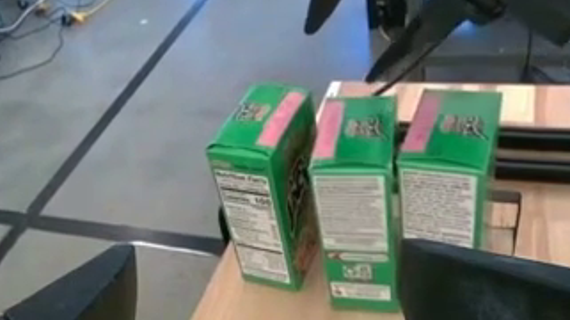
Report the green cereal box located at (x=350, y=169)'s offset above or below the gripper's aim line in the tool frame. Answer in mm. down: 49
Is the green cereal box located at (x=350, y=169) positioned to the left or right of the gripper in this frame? right
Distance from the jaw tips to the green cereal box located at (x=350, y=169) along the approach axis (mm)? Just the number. 189
